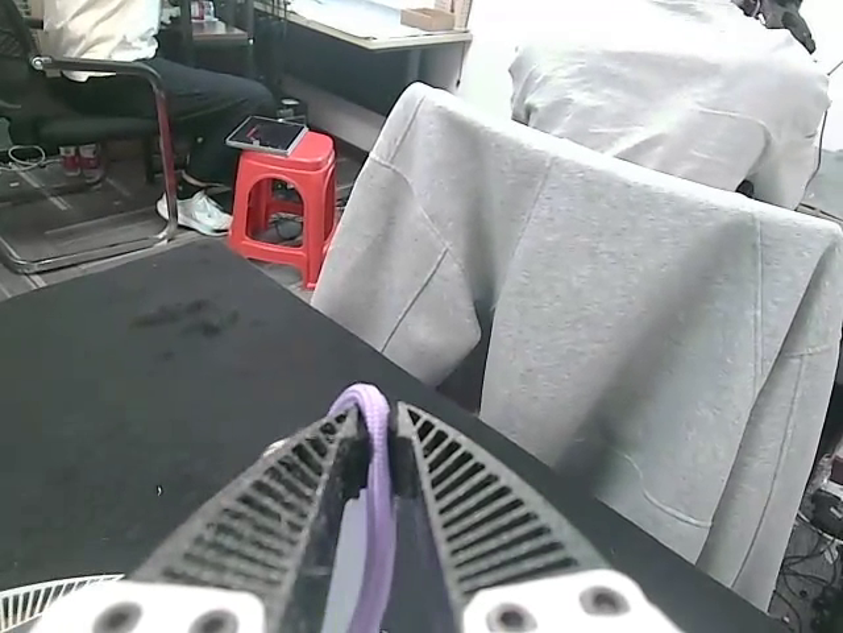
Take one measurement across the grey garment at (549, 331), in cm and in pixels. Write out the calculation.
Physical span ≈ 58.8 cm
Endpoints: (329, 258), (821, 423)
Span in the image = √((821 − 329)² + (423 − 258)²) = 519 px
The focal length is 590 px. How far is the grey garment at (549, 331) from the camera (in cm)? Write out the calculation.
Depth = focal length × physical span ÷ span in the image = 590 × 58.8 ÷ 519 = 66.8 cm
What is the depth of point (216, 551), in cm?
9.0
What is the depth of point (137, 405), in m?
0.561
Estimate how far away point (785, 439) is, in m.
0.606
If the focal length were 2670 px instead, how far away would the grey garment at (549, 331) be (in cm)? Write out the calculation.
Depth = focal length × physical span ÷ span in the image = 2670 × 58.8 ÷ 519 = 302.5 cm
